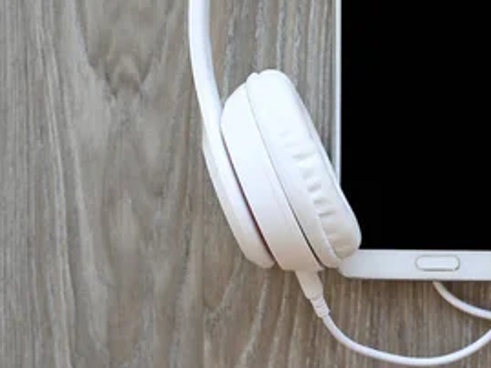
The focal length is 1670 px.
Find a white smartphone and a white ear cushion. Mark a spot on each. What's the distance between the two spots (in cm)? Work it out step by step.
White smartphone: at (440, 71), depth ≈ 64.2 cm
White ear cushion: at (303, 166), depth ≈ 58.4 cm
Offset across the image ≈ 5.8 cm
Depth offset = 64.2 − 58.4 = 5.8 cm
Total distance = √(offset across the image² + depth offset²) = √(5.8² + 5.8²) = 8.2 cm
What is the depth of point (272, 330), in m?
0.654
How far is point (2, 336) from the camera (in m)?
0.660
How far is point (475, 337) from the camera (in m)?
0.651
